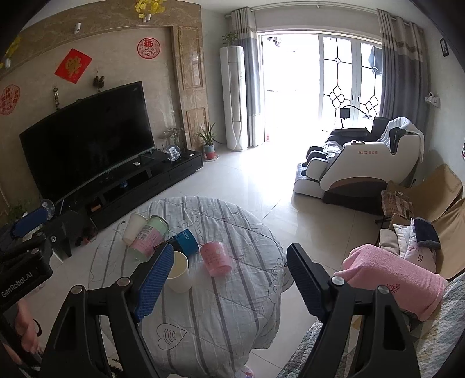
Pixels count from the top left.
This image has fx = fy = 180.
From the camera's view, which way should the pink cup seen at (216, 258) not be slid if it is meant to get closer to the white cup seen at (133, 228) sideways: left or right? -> Right.
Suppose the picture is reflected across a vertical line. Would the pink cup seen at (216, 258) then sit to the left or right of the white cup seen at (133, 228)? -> Left.
